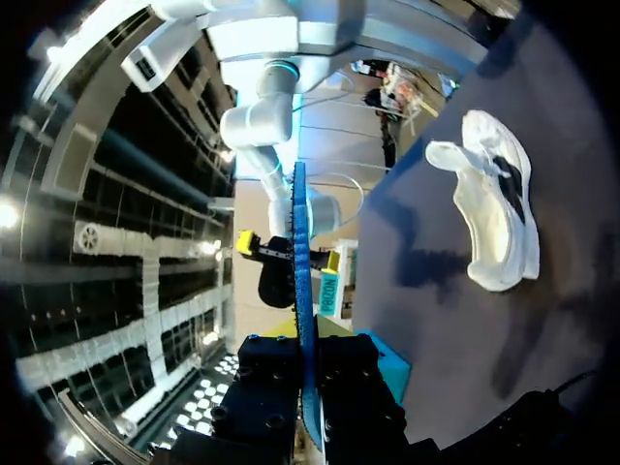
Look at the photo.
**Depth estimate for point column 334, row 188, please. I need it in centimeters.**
228 centimeters

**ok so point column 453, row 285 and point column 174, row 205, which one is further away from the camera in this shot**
point column 174, row 205

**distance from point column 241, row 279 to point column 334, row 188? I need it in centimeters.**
159 centimeters

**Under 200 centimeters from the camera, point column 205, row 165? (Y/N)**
N

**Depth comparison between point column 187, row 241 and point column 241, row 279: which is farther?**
point column 187, row 241

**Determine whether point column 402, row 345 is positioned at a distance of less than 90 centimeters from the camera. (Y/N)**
Y

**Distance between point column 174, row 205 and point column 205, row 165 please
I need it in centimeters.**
157 centimeters

